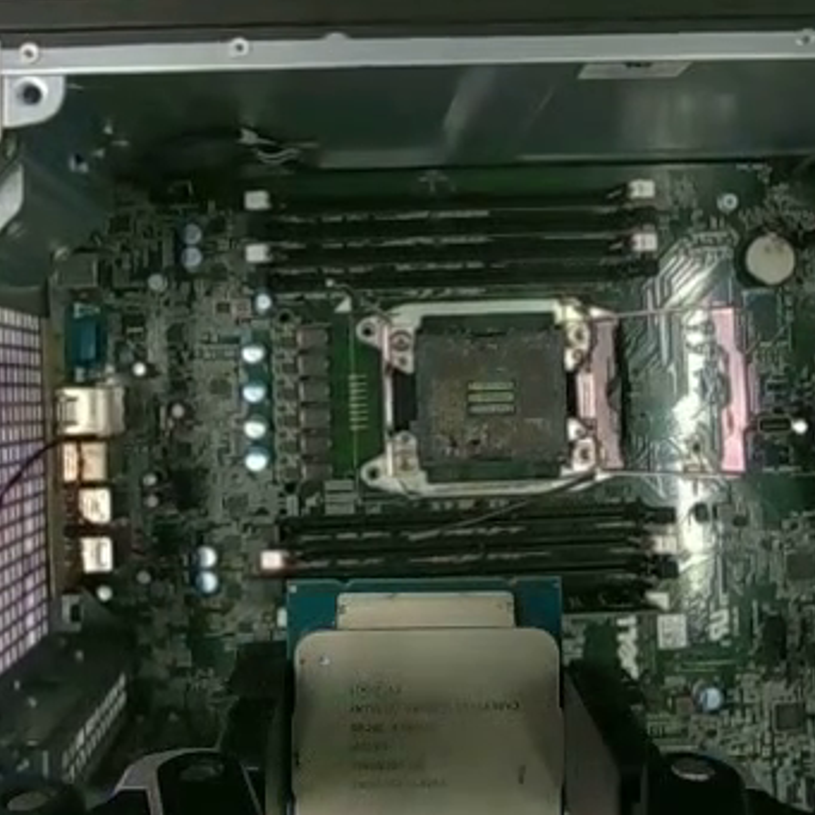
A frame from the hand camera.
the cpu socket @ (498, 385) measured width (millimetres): 92
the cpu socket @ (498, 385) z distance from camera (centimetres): 37.2
